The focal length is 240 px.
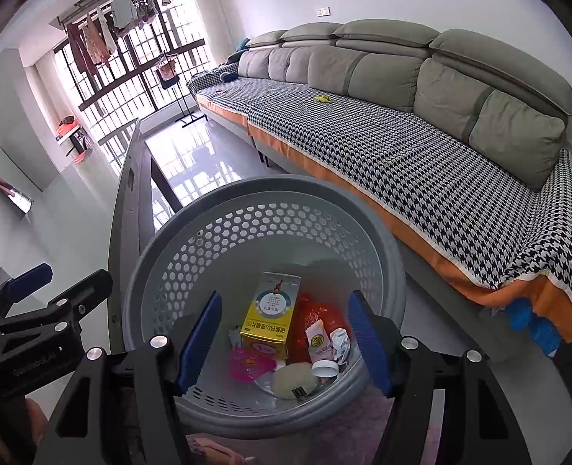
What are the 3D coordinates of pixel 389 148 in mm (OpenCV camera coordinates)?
(359, -292, 725)

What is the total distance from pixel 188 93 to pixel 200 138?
5.200 ft

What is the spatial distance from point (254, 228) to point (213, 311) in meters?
0.224

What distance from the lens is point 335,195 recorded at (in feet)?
0.771

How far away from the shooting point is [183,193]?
5.408ft

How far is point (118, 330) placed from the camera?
0.166m

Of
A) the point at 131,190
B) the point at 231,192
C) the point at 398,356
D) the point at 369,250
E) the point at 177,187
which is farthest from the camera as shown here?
the point at 177,187

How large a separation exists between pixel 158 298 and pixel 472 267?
0.619m

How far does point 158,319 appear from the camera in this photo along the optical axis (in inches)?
8.77

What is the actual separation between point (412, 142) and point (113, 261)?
933 mm

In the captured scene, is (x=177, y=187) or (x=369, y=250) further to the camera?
(x=177, y=187)

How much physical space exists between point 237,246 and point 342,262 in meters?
0.147

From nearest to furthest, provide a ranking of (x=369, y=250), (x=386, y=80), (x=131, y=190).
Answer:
1. (x=369, y=250)
2. (x=131, y=190)
3. (x=386, y=80)

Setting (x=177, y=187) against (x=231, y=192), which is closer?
(x=231, y=192)

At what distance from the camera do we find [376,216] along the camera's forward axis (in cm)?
20.0

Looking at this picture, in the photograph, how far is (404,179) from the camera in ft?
1.987

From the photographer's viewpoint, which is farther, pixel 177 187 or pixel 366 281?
pixel 177 187

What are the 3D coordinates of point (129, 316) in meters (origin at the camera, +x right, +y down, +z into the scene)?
(-0.149, 0.079, 0.179)

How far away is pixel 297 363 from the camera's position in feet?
1.042

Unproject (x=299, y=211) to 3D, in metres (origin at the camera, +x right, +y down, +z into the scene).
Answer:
(0.016, -0.025, 0.286)

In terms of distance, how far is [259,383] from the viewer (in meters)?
0.309

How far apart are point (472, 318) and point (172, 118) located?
4125 mm

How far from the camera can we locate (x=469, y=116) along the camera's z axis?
645 millimetres
